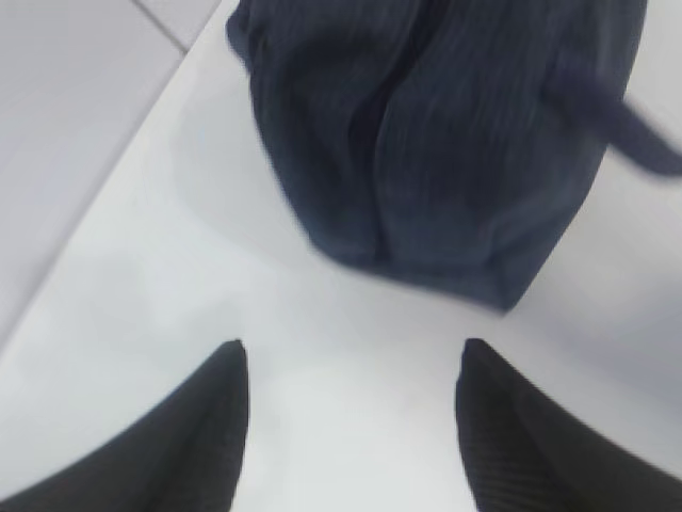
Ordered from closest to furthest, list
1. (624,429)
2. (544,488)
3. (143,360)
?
(544,488), (624,429), (143,360)

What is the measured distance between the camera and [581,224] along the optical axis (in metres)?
0.314

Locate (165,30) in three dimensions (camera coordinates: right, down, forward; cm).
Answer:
(-14.0, -16.6, 42.2)

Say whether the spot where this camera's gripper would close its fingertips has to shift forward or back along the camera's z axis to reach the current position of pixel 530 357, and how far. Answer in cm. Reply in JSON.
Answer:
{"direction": "forward", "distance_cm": 18.1}

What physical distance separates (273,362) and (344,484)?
88mm

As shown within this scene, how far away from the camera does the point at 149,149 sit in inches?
17.38

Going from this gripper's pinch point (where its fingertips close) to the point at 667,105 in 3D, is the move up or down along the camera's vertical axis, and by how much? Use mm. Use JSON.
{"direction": "up", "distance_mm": 112}

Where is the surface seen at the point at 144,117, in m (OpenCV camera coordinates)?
(-0.165, -0.102, 0.444)

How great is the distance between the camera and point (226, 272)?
1.253 ft

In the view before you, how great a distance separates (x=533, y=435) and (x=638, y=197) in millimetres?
277

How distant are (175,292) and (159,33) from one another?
0.205m

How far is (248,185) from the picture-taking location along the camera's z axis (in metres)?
0.398

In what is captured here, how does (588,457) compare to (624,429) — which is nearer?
(588,457)

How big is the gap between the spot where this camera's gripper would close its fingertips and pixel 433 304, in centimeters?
21.5

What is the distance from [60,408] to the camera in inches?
15.58

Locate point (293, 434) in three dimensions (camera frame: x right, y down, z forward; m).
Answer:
(-0.030, 0.124, 0.333)

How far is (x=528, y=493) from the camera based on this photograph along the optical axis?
77 millimetres

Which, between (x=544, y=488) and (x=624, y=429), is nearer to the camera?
(x=544, y=488)

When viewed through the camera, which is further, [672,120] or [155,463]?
[672,120]

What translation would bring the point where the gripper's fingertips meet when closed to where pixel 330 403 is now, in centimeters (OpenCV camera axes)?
(-0.9, 7.2, 21.0)

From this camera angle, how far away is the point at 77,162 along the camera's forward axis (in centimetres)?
40.8

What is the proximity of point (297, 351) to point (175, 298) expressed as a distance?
10.8cm

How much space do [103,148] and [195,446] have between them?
15.46 inches

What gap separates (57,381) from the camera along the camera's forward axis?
40.4 centimetres

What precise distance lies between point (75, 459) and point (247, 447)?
139mm

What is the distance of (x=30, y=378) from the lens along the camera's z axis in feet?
1.354

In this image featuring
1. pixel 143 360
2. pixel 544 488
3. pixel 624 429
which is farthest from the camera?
pixel 143 360
